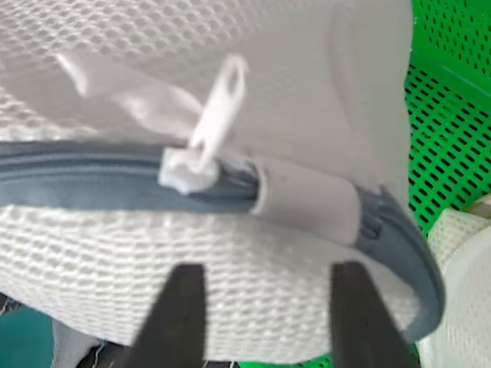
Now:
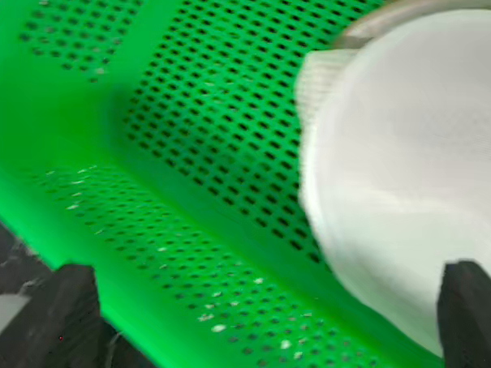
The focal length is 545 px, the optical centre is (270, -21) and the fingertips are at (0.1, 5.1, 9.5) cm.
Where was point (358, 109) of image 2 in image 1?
[480, 276]
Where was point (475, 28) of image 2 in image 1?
out of view
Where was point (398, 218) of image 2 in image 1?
out of view
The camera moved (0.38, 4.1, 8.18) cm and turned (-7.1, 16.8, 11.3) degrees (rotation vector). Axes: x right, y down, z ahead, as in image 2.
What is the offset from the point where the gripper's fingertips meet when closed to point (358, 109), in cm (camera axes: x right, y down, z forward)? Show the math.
Match in image 1: (480, 276)
Lens distortion: small, but non-square pixels can throw off triangulation
Depth by eye ≈ 28.1 cm
Right of the camera ≈ 4.5 cm
Down from the camera ≈ 6.3 cm
From the fingertips = (right, down, depth) − fingertips = (4.5, 6.3, 28.1) − (0.1, 5.1, 9.5) = (4.4, 1.2, 18.6) cm
Between the fingers? no
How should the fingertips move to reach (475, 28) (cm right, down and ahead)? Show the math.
Match in image 1: out of view, so can't triangulate
Depth by eye ≈ 27.0 cm
Right of the camera = (x − centre x) × depth ÷ focal length = (475 − 270) × 27.0 ÷ 545 = 10.2 cm
Down from the camera = (y − centre y) × depth ÷ focal length = (28 − (-21)) × 27.0 ÷ 545 = 2.4 cm
From the fingertips = (right, down, depth) − fingertips = (10.2, 2.4, 27.0) − (0.1, 5.1, 9.5) = (10.1, -2.7, 17.5) cm
Between the fingers? no
